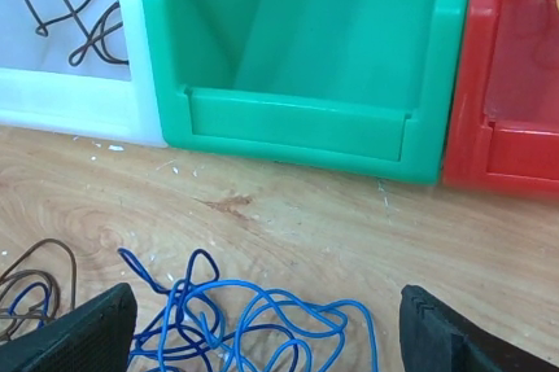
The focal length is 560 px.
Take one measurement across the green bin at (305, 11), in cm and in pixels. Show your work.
Real size ~ 12.0 cm
Edge pixels: (144, 6), (458, 53)
Size in pixels = sqrt((458 - 144)**2 + (53 - 6)**2) = 317 px
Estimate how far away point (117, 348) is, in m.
0.133
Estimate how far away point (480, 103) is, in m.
0.196
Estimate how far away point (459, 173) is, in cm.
21.2
